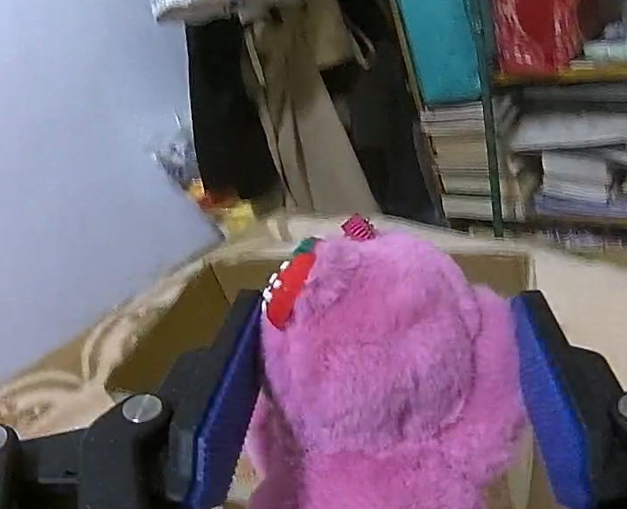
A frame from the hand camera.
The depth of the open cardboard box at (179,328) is 390 millimeters.
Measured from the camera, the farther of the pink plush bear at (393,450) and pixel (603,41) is pixel (603,41).
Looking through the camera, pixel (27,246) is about 1234 millimeters away.
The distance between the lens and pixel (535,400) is 95 millimeters.
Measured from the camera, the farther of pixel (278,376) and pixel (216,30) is pixel (216,30).
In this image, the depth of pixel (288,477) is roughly 105 millimeters.
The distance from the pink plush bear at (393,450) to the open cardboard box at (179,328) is 310 millimeters.
